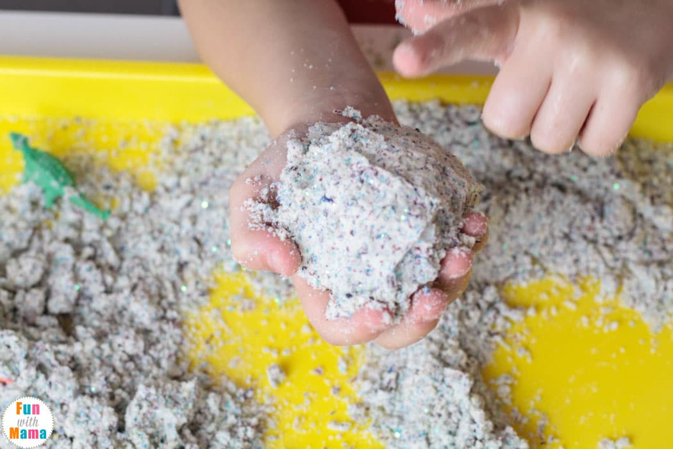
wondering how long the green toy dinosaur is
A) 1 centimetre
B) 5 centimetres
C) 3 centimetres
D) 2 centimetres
B) 5 centimetres

